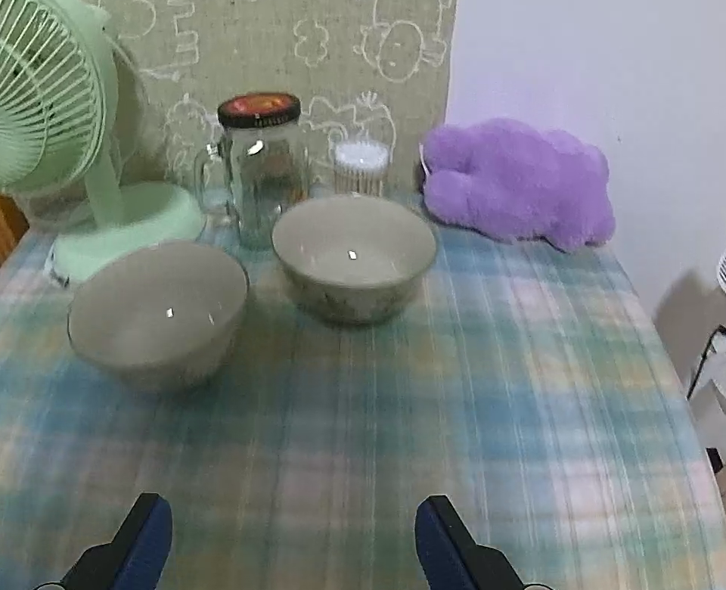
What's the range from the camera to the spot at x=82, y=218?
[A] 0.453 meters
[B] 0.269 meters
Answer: A
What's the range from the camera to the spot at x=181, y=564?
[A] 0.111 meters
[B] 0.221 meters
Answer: B
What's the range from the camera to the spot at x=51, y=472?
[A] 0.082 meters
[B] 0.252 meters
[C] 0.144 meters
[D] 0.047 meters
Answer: B
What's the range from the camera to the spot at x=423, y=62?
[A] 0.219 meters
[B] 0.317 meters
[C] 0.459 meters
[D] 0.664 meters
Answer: C
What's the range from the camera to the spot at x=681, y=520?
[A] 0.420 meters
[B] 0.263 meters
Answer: B
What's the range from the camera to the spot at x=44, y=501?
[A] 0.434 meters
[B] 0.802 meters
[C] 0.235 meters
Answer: C
